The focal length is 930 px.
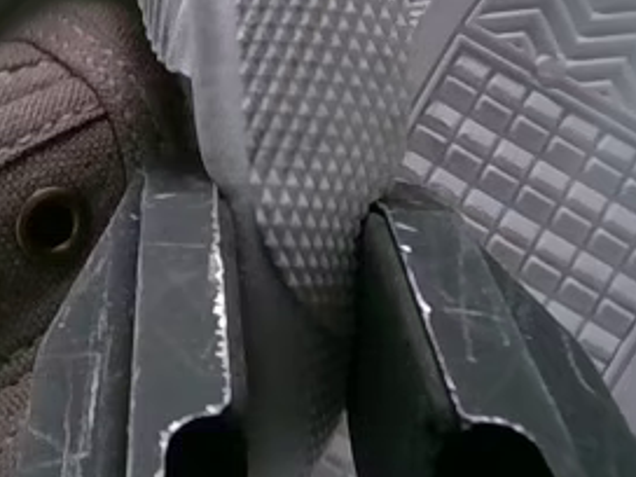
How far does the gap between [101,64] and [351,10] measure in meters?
0.034

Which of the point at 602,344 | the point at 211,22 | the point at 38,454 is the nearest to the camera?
the point at 38,454

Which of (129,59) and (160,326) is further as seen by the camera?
(129,59)

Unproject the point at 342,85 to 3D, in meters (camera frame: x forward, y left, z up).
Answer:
(0.083, -0.002, 0.014)

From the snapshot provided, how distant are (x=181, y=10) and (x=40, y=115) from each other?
0.079 feet

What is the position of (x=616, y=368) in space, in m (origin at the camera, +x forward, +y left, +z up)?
(0.122, -0.037, -0.016)

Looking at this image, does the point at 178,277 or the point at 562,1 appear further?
the point at 562,1

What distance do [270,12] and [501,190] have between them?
5.7cm

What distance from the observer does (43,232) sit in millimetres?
101

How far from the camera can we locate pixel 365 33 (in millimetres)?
84

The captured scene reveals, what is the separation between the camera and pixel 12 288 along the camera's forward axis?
0.326 feet

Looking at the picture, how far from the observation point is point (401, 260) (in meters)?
0.079

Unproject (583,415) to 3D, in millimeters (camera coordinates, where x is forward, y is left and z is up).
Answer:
(68, -18, -12)

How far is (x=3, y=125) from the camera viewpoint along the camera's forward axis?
97 mm

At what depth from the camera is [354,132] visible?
83 millimetres

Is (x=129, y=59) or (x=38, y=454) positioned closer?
(x=38, y=454)

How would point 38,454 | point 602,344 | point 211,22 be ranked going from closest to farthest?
point 38,454, point 211,22, point 602,344

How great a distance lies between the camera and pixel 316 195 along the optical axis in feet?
0.268

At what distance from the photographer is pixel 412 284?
0.076 metres

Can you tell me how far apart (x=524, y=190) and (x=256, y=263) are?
5.7 centimetres

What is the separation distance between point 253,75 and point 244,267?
0.055 ft

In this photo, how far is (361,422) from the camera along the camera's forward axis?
8.4 centimetres
